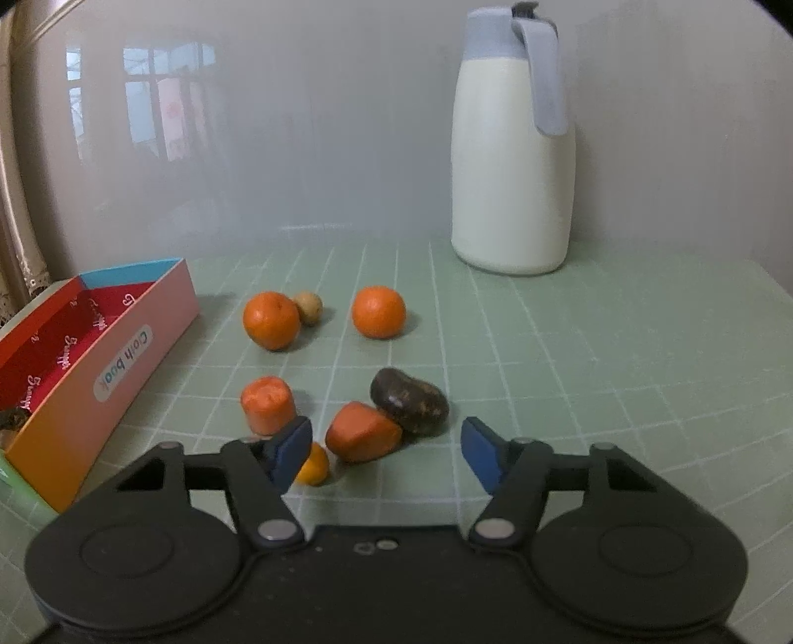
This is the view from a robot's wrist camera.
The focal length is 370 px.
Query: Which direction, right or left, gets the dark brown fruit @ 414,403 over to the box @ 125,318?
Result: Left
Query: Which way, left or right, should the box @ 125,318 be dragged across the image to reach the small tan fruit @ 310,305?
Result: Right
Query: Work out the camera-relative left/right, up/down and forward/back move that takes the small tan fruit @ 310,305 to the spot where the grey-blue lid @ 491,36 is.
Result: 148 millimeters right, then 233 millimeters up, then 48 millimeters back
